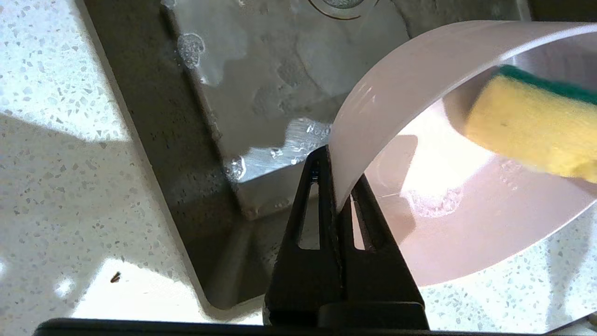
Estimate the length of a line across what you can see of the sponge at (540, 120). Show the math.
Real size ≈ 3.4 cm
Edge pixels: (527, 164), (553, 82)
Apparent size = sqrt((553 - 527)^2 + (164 - 82)^2) = 86 px
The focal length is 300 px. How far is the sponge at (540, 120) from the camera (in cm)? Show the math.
Depth = focal length * real size / apparent size = 300 * 3.4 / 86 = 11.9 cm
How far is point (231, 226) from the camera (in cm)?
34.6
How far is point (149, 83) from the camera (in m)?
0.255
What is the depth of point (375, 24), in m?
0.426
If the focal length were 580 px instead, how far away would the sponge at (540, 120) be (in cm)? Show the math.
Depth = focal length * real size / apparent size = 580 * 3.4 / 86 = 22.9 cm
